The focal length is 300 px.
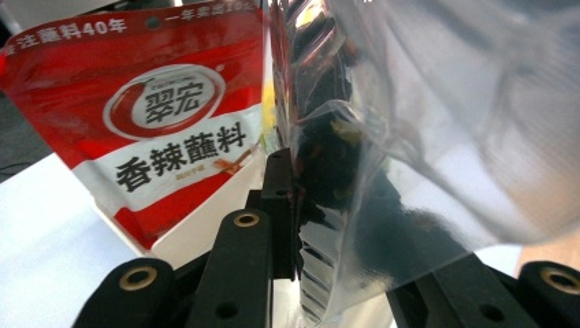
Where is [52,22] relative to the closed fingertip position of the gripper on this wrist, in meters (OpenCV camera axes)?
(-0.117, -0.072, 0.020)

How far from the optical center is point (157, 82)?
7.48 inches

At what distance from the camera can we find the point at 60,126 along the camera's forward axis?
17.5 cm

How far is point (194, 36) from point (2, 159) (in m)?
1.463

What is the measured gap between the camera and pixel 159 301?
5.2cm

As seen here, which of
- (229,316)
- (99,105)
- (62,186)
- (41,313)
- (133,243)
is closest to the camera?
(229,316)

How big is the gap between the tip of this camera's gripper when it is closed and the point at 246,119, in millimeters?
166

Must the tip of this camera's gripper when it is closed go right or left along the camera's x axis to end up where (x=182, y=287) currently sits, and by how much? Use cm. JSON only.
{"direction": "left", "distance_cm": 3.3}

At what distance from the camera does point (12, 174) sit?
44.13 inches

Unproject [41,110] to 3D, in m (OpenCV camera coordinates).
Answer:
(-0.137, -0.030, 0.162)

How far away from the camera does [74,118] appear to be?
17.6 centimetres

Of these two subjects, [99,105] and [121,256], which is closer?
[99,105]

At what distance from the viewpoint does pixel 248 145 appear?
28.1 centimetres

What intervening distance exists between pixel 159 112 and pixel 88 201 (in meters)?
0.194

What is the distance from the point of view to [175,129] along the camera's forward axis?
0.230 meters

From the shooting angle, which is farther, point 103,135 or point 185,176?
point 185,176

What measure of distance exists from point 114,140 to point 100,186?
40 millimetres

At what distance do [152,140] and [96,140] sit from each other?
3.8 centimetres

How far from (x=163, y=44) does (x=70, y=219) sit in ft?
0.828

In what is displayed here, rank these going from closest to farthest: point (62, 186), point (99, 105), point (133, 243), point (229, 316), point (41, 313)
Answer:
point (229, 316) < point (99, 105) < point (133, 243) < point (41, 313) < point (62, 186)

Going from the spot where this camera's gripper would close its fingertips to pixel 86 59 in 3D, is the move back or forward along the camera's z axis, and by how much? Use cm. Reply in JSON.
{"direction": "forward", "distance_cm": 3.9}

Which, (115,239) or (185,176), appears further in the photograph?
(115,239)

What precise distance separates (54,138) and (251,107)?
14.1cm

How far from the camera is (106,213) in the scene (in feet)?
0.722

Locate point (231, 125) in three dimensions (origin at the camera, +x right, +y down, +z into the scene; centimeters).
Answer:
(-5.1, -3.4, 25.9)

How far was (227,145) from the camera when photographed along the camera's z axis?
26.8 cm

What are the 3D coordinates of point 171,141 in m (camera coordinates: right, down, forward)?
(-0.094, -0.018, 0.234)
